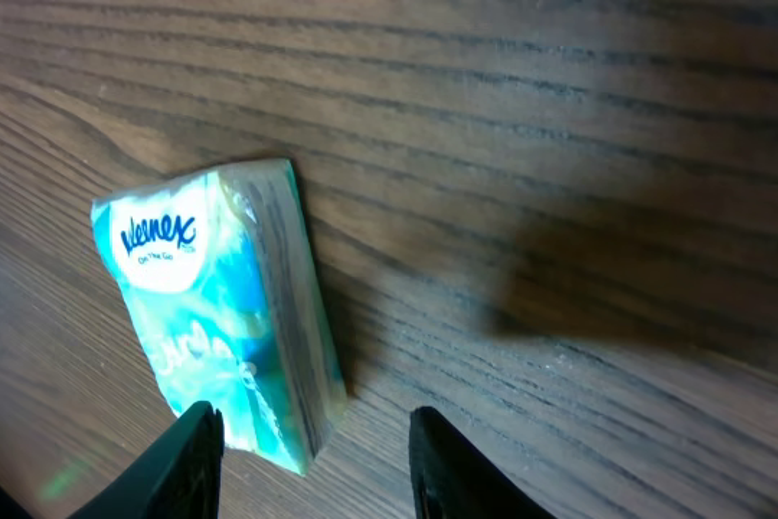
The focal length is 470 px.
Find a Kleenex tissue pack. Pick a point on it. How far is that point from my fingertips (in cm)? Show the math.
Where the fingertips would meet: pixel (326, 429), depth: about 9.5 cm
Kleenex tissue pack: pixel (202, 240), depth: about 9.9 cm
Ahead = object depth - fingertip depth = 9.9 - 9.5 = 0.4 cm
Right of the fingertips: about -2.6 cm
Down from the fingertips: about -3.9 cm
Distance = sqrt(ahead^2 + right^2 + down^2) = sqrt(0.4^2 + (-2.6)^2 + (-3.9)^2) = 4.7 cm
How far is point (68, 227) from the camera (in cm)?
17.9
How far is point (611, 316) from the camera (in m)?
0.09
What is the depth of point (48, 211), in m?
0.18
